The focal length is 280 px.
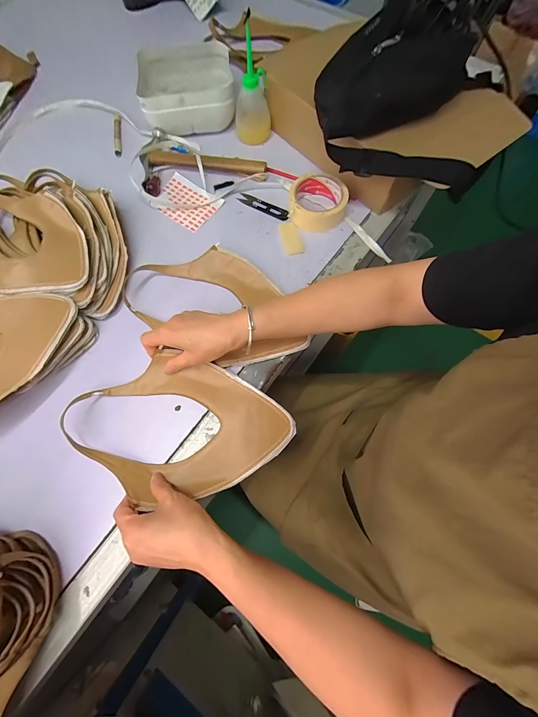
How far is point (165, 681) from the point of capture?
467 millimetres

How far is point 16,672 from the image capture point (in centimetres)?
25.0

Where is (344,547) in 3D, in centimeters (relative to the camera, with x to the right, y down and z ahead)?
(12.1, 30.7, 44.7)

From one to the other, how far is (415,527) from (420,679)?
4.24 inches

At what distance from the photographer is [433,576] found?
231 mm

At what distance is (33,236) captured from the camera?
47.0 centimetres

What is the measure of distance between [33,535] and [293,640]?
31.4cm

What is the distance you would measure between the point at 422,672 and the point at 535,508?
0.175m

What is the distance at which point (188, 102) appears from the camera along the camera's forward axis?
0.527 m

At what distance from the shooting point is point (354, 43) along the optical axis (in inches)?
17.37

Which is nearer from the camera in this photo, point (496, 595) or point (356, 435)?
point (496, 595)

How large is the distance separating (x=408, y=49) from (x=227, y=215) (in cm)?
32.5

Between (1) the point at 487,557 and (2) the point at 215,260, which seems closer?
(1) the point at 487,557

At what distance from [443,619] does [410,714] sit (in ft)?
0.246

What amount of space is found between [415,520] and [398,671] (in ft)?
0.381

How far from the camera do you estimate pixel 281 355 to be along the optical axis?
1.320 feet

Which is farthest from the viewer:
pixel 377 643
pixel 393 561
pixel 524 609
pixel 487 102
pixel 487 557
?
pixel 487 102

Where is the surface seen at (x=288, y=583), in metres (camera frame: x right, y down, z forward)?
(0.018, 0.215, 0.260)

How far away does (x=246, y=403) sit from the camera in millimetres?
378

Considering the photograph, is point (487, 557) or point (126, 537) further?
point (126, 537)

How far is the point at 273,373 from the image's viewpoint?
1.317 ft

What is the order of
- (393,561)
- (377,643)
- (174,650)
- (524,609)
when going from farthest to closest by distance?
(174,650)
(393,561)
(377,643)
(524,609)

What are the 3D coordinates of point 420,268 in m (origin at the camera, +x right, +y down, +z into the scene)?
(0.172, -0.102, 0.323)
